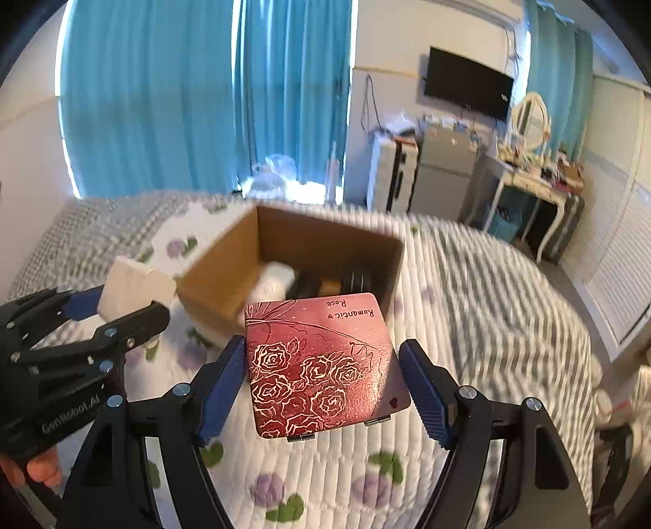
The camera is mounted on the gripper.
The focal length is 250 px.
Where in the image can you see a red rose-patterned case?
(321, 361)
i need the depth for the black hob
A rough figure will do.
black hob not found
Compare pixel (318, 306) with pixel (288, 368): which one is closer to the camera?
pixel (288, 368)
